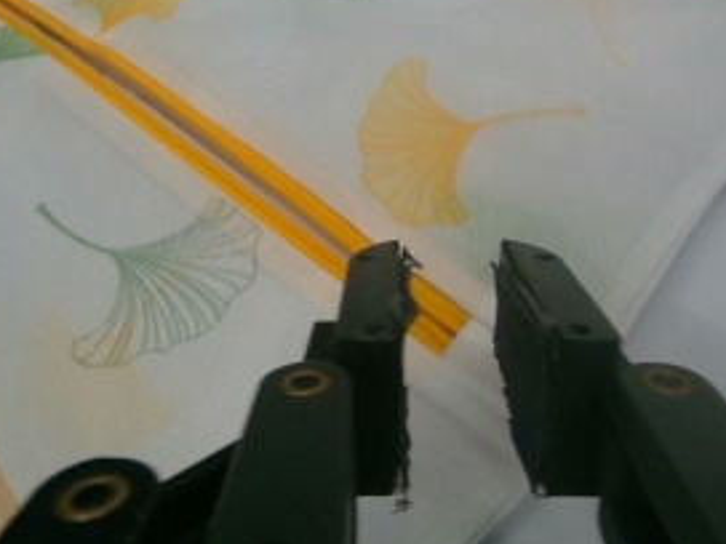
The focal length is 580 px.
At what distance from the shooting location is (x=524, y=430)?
0.275ft

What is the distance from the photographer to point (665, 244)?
13.6 cm

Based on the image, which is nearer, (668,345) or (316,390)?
(316,390)

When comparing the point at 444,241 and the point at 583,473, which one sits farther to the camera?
the point at 444,241

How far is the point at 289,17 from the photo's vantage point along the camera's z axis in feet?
0.67

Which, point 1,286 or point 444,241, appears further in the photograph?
point 1,286

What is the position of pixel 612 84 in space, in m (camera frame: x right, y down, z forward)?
(0.072, -0.054, 0.160)

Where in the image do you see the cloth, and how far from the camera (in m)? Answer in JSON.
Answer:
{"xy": [238, 60], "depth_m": 0.200}

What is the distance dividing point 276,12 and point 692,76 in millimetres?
139

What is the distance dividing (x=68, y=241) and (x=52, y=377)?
43 mm

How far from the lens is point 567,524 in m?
0.12

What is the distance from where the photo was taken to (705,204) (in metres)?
0.14

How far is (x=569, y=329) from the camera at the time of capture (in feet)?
0.25

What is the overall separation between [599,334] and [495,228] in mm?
77

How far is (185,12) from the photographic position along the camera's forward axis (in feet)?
0.72

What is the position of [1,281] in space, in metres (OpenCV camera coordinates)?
(-0.109, 0.003, 0.182)

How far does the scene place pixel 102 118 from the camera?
0.669 feet

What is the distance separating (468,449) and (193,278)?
0.09 meters
